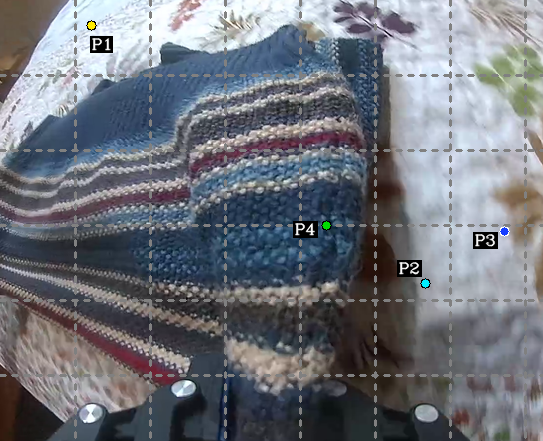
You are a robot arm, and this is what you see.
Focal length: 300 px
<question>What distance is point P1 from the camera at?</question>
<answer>0.570 metres.</answer>
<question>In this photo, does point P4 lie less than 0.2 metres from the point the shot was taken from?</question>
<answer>Yes.</answer>
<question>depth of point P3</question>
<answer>0.138 metres.</answer>
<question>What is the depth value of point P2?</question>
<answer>0.151 metres.</answer>
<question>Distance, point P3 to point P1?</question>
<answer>0.911 metres.</answer>
